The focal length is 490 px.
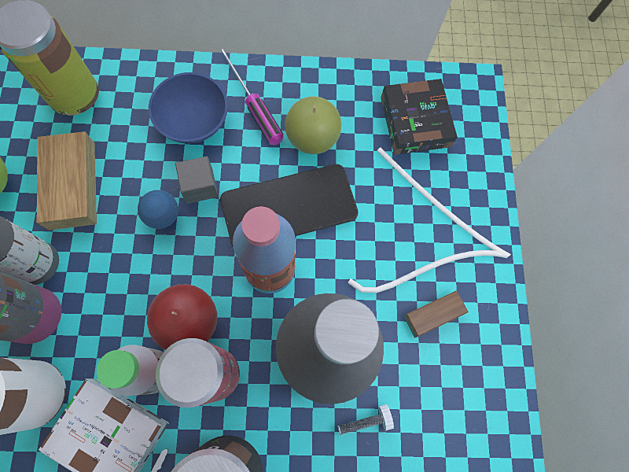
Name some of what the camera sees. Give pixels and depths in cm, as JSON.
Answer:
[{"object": "bottle", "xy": [337, 341], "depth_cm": 23.1}, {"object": "cube", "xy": [196, 179], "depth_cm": 53.4}, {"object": "can", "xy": [196, 373], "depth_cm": 38.3}]

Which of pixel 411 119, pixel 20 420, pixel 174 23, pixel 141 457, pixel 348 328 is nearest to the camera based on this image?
pixel 348 328

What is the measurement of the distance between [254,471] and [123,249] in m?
0.279

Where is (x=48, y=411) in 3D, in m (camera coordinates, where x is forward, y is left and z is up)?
(0.467, 0.254, -0.167)

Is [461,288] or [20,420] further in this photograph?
[461,288]

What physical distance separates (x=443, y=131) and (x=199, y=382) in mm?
389

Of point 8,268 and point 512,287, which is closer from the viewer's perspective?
point 8,268

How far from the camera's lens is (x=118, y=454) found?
0.459 meters

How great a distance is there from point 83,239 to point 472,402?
458mm

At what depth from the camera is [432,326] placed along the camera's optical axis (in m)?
0.519

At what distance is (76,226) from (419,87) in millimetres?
429

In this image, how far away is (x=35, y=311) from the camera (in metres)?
0.471

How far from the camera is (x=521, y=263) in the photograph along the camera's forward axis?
560 mm

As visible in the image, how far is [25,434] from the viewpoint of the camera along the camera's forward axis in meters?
0.488

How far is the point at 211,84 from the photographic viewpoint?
1.911 ft

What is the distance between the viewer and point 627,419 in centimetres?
62.2

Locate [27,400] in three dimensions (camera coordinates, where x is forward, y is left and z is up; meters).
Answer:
(0.424, 0.249, -0.143)

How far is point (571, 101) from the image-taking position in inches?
62.19
